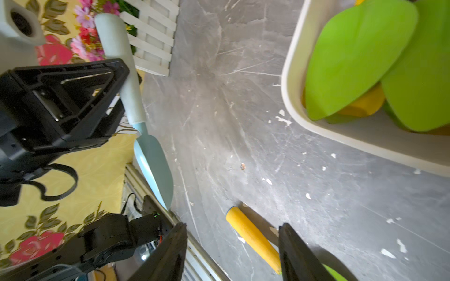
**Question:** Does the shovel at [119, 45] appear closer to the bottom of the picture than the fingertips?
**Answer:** No.

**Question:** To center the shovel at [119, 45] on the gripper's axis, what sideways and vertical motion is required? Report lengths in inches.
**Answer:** It's 4.5 inches left and 3.9 inches up in the gripper's frame.

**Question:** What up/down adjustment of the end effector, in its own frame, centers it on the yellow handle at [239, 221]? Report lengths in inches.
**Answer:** You'd move 4.6 inches down.

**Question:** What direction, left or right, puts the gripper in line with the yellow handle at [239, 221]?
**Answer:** I'm going with right.

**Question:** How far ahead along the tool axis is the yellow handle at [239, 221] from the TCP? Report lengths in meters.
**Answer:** Still 0.098 meters.

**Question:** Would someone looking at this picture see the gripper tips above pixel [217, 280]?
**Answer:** Yes.

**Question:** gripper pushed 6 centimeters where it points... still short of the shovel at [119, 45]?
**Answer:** yes

